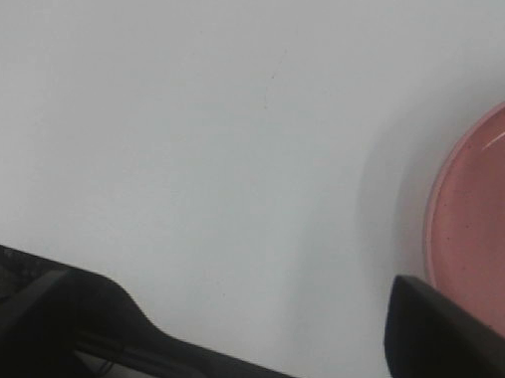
How far should you strafe to line up with the pink plate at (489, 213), in cm? Roughly is fine.
15 centimeters right, more or less.

Given the gripper's current pointing direction, how far ahead of the fingertips is the pink plate, in cm? Roughly is fine.
18 centimeters ahead.

